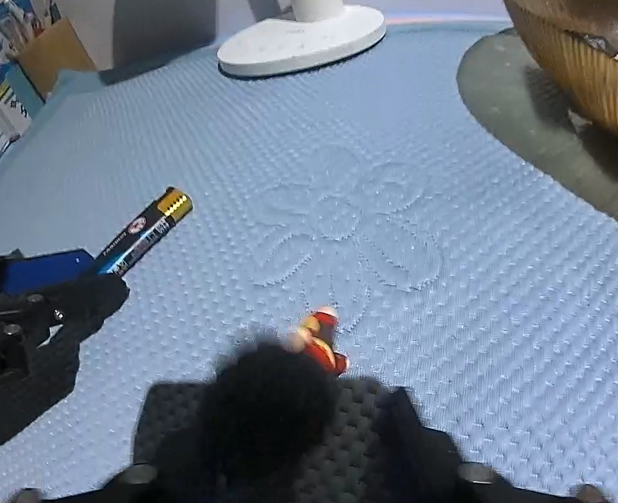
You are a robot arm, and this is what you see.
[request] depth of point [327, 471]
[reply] Around 10.9 centimetres
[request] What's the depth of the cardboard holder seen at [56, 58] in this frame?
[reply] Around 43.2 centimetres
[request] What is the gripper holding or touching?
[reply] Possibly the small red and yellow object; contact is unclear.
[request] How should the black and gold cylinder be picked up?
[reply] Grip it gently across its middle so that it doesn't roll away.
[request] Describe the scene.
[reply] A light blue textured cloth with a stitched flower pattern covers a surface. On it are a black cylinder with a gold end and a small red and yellow object, with black gripper parts in the foreground and at the left. A round white base stands at the back, and a brown ribbed bowl or basket sits on a grey-green mat at the right.
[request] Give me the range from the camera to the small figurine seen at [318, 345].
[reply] Around 13.5 centimetres
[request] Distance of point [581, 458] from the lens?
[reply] Around 9.0 centimetres
